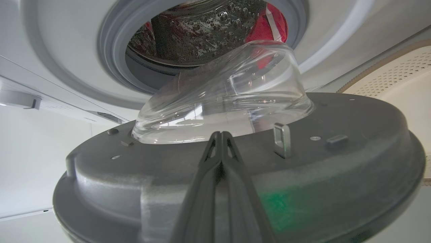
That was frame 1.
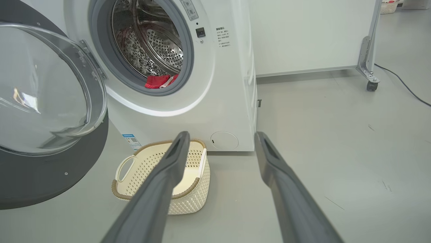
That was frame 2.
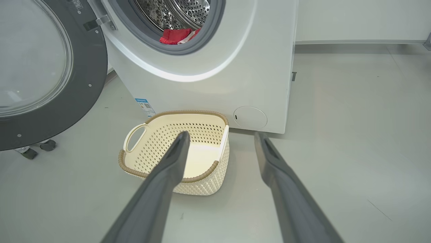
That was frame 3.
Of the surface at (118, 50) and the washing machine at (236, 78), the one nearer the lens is the washing machine at (236, 78).
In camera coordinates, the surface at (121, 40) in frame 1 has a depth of 0.155 m.
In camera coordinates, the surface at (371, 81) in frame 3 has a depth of 0.614 m.
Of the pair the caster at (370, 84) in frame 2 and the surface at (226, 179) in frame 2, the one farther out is the caster at (370, 84) in frame 2.
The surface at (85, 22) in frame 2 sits 0.450 m from the camera.
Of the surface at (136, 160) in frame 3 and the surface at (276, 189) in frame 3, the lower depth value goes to the surface at (276, 189) in frame 3.
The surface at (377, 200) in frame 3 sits 0.346 m from the camera.
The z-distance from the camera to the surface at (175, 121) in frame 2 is 0.581 m.
